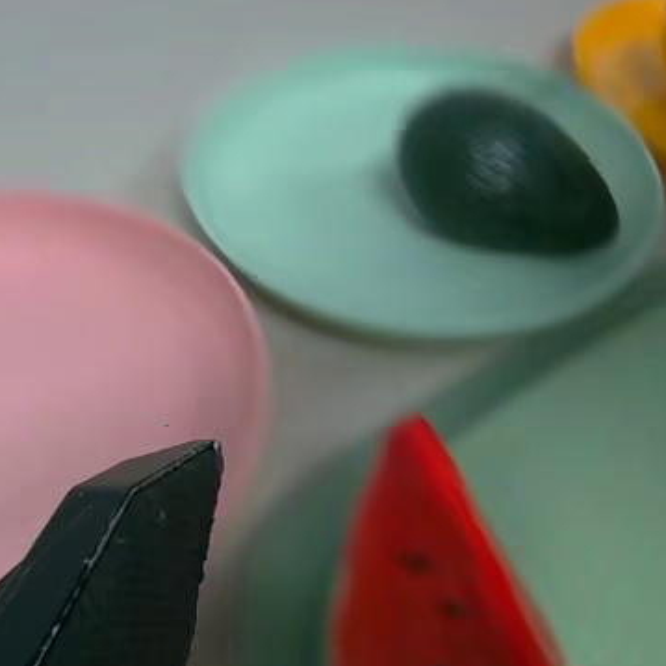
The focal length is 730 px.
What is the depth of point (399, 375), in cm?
25.3
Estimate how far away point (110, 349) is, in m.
0.251
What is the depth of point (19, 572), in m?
0.065
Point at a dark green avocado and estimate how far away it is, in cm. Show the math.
Pixel: (494, 175)
Edges: (399, 159), (604, 182)
Span in pixels = sqrt((604 - 399)^2 + (182 - 159)^2) = 206 px
Real span: about 8.2 cm
Distance from the camera = focal length * real span / span in pixels = 730 * 8.2 / 206 = 29.1 cm
